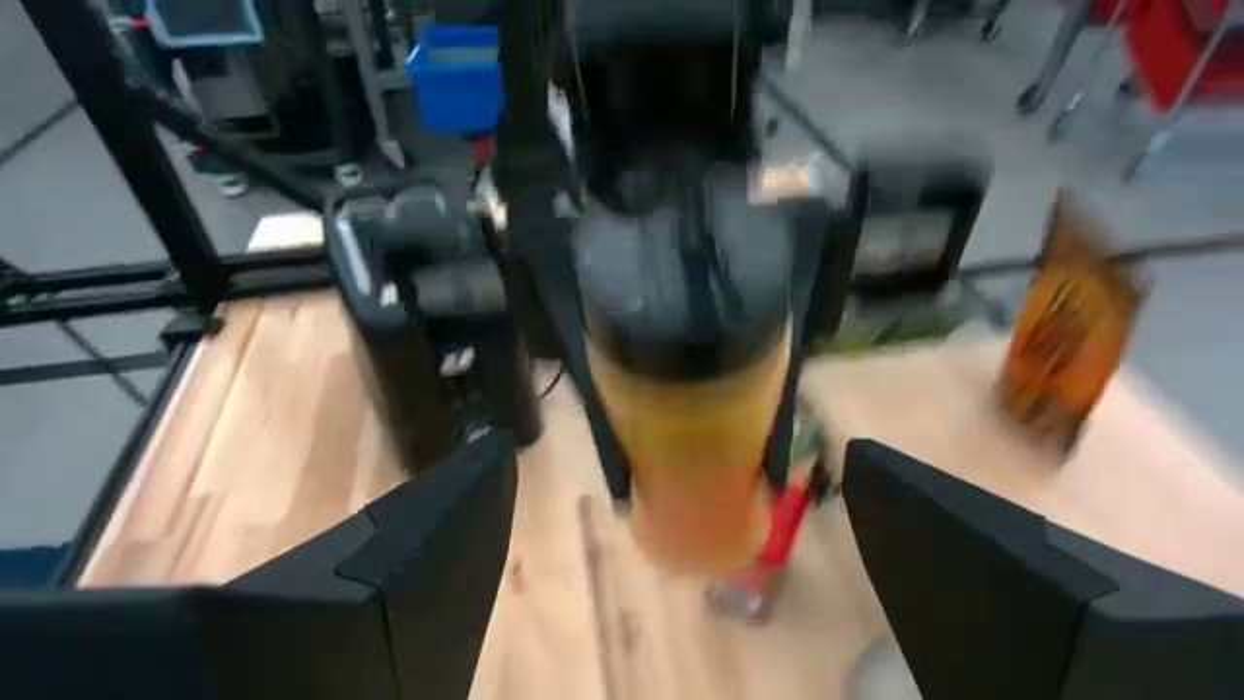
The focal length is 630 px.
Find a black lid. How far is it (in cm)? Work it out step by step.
Location: (685, 261)
Edge pixels: (579, 280), (789, 269)
Size in pixels = √((789 - 579)² + (280 - 269)²) = 210 px
Actual size ≈ 4.0 cm
Depth = focal length · actual size / size in pixels = 630 · 4.0 / 210 = 12.0 cm
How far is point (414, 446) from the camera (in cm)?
48.6
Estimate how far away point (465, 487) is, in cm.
8.1
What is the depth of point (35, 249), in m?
2.134
